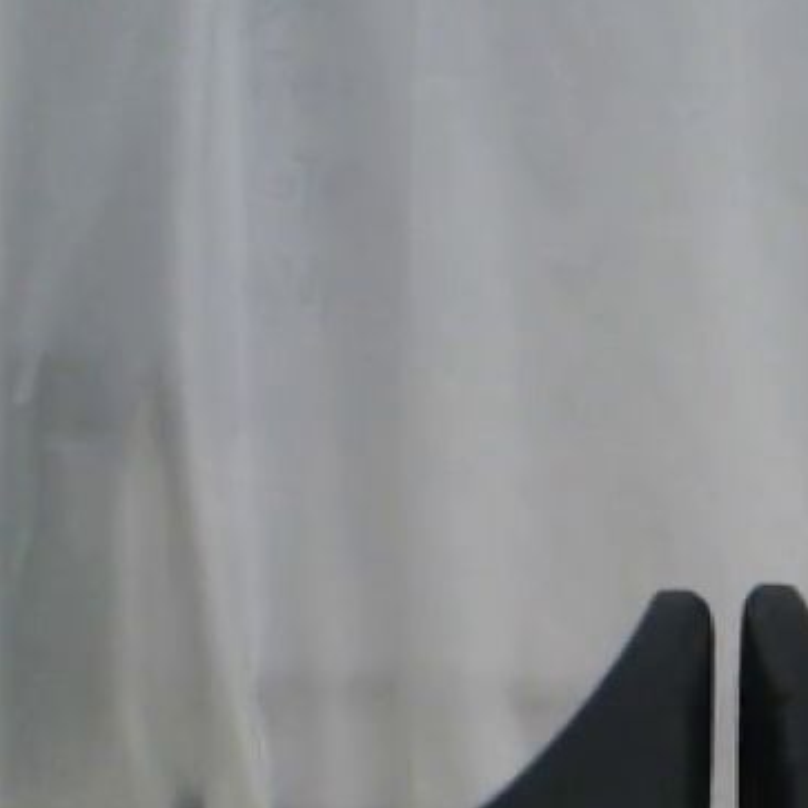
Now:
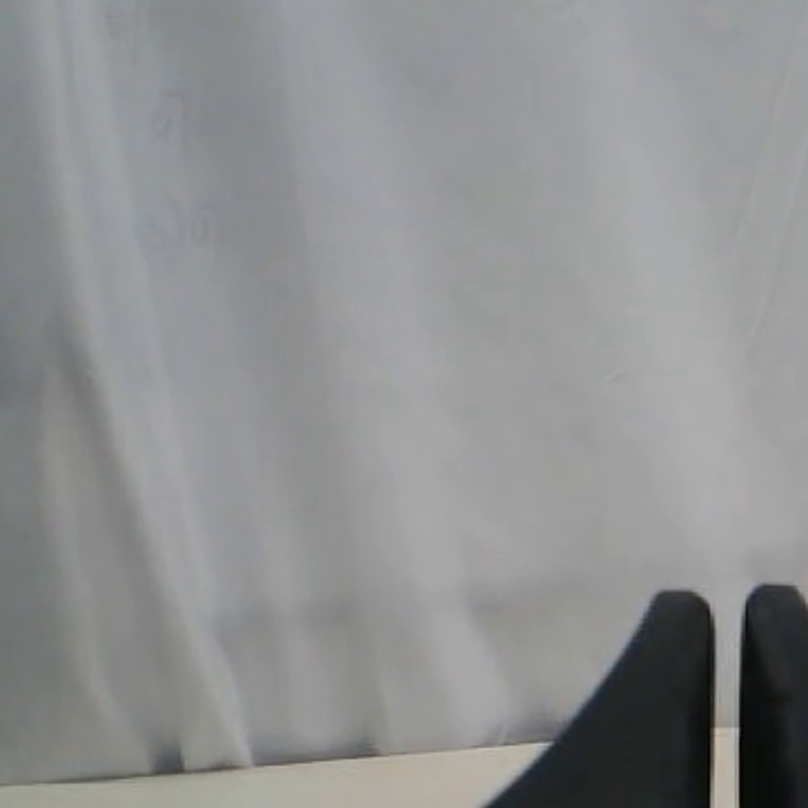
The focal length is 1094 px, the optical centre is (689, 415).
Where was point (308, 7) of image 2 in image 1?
[443, 91]
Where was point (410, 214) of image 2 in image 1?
[512, 299]
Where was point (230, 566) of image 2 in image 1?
[282, 625]
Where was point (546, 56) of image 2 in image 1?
[667, 162]
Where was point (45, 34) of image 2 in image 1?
[189, 88]
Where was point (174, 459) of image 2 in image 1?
[245, 511]
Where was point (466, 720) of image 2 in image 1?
out of view
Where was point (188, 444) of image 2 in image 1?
[260, 497]
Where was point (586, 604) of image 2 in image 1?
hidden
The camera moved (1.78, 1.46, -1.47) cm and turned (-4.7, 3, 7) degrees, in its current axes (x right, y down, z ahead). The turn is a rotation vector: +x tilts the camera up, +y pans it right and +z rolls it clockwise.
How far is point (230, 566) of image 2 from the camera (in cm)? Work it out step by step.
Match in image 1: (282, 625)
Lens distortion: small
With the camera's turn undone = (282, 625) rotated by (4.7, -3, -7) degrees = (246, 588)
Disparity in y = 588 - 566 = 22 px
Pixels from centre = 588 - 415 = 173 px
Depth = (focal length · move down - pixels from centre · move ahead) / disparity = (1094 · 1.46 - 173 · (-1.47)) / 22 = (1597.24 - (-254.31)) / 22 = 1851.55 / 22 = 84.2 cm
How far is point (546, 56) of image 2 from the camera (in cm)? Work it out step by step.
Match in image 1: (667, 162)
Lens distortion: small
With the camera's turn undone = (667, 162) rotated by (4.7, -3, -7) degrees = (571, 73)
Disparity in x = 571 - 546 = 25 px
Pixels from centre = 571 - 689 = -118 px
Depth = (focal length · move right - pixels from centre · move ahead) / disparity = (1094 · 1.78 - (-118) · (-1.47)) / 25 = (1947.32 - 173.46) / 25 = 1773.86 / 25 = 71.0 cm
